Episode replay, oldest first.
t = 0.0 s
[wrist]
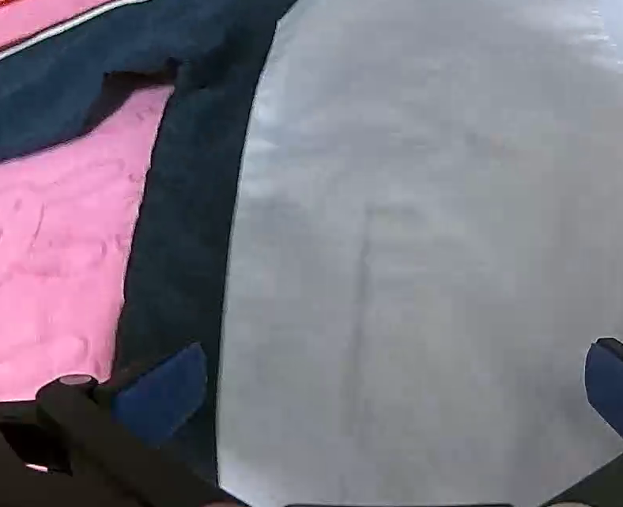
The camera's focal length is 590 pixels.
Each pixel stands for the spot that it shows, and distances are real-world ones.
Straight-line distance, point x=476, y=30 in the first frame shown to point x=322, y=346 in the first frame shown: 0.203 m.
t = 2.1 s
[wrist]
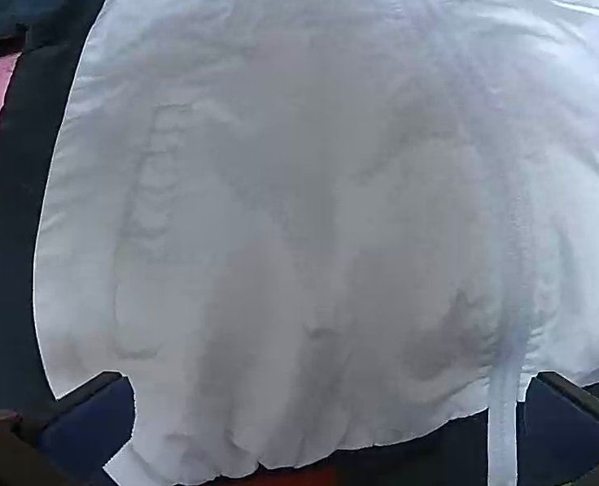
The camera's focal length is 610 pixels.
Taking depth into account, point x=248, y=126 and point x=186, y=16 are 0.129 m apart.
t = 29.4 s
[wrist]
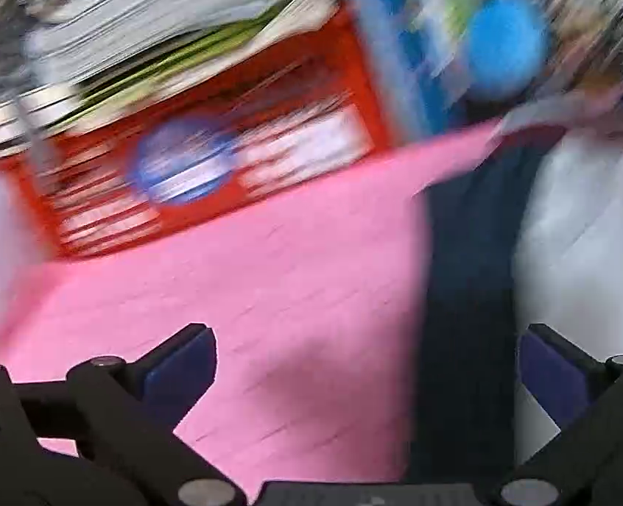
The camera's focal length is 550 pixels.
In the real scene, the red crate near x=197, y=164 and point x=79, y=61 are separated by 0.136 m, point to point.
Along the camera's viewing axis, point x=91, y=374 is 0.096 m out.
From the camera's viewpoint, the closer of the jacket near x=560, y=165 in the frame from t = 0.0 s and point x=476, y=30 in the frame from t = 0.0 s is the jacket near x=560, y=165 in the frame from t = 0.0 s.
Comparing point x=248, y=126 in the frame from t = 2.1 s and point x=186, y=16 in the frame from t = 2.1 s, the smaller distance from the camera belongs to point x=248, y=126 in the frame from t = 2.1 s.
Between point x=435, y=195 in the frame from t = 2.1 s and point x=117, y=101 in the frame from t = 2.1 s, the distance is 0.168 m.
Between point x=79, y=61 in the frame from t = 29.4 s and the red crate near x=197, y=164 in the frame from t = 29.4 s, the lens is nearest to point x=79, y=61 in the frame from t = 29.4 s.
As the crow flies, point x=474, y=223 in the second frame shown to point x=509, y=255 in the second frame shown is 0.017 m.
